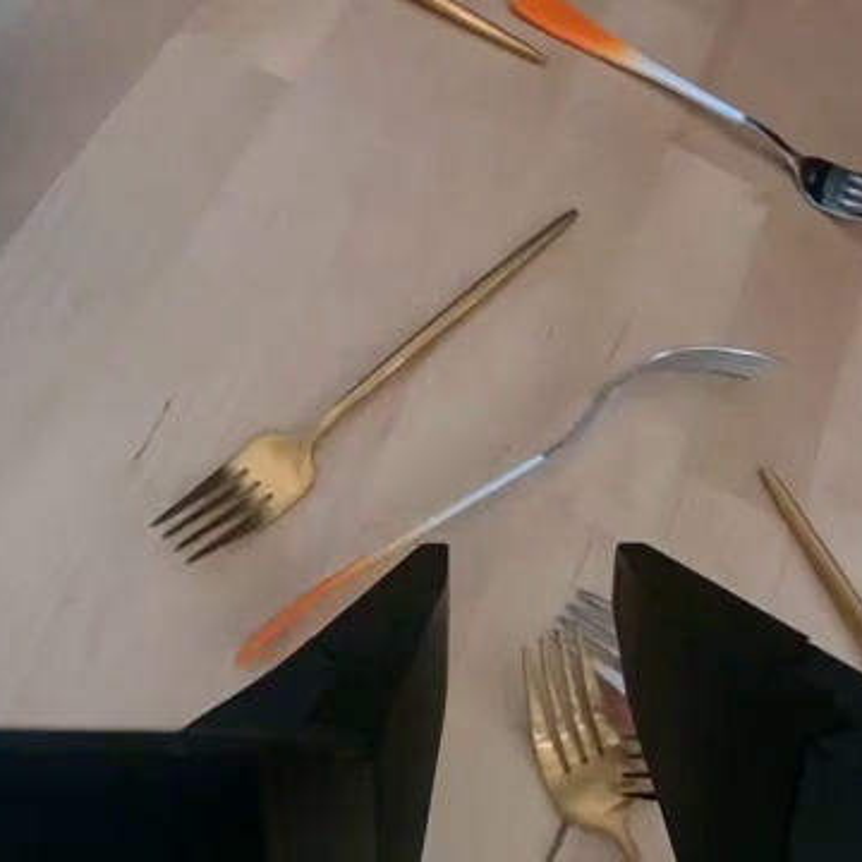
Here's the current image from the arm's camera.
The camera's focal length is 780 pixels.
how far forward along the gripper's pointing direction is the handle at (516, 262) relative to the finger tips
Looks like 19 centimeters.
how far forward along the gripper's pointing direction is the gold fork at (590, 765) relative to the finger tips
Looks like 9 centimeters.
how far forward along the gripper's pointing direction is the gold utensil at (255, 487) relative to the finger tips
Looks like 12 centimeters.
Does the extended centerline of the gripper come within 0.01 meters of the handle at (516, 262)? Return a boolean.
false
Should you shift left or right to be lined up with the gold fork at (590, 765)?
Right for the gold fork at (590, 765).
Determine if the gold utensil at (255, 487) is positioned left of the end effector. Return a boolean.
true
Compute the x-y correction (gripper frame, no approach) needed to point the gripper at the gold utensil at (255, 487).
Move the gripper 7 centimeters to the left and 4 centimeters down.
